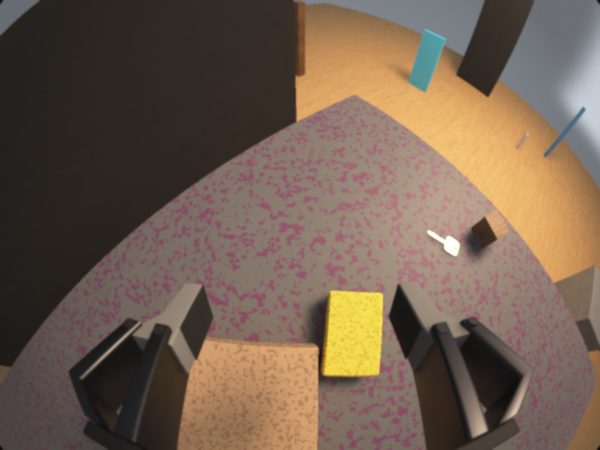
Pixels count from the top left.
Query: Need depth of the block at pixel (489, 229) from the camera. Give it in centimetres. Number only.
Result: 25.1
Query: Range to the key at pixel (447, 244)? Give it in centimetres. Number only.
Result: 27.6
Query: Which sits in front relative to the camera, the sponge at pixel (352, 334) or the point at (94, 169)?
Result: sponge at pixel (352, 334)
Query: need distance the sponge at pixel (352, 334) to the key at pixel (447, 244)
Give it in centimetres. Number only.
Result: 18.5
